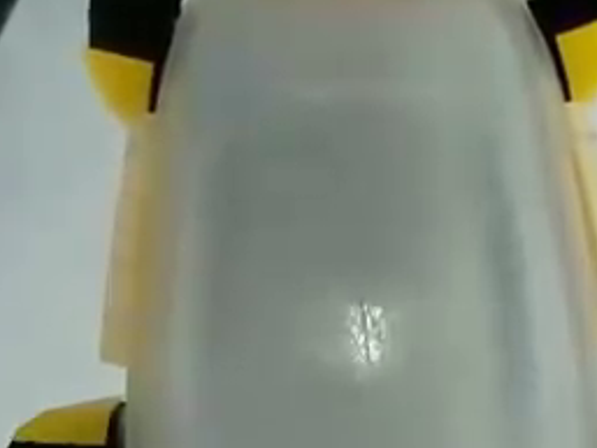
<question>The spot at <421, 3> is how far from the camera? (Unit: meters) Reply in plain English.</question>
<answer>Close to 0.13 metres.</answer>
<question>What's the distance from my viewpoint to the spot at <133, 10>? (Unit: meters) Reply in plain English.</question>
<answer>Depth: 0.11 metres.</answer>
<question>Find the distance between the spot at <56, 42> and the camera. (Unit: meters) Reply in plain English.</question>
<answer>It's roughly 0.24 metres from the lens.</answer>
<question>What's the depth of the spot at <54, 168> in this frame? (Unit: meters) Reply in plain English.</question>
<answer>0.21 metres or so.</answer>
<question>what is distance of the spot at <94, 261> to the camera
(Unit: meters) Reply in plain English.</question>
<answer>0.19 metres, roughly.</answer>
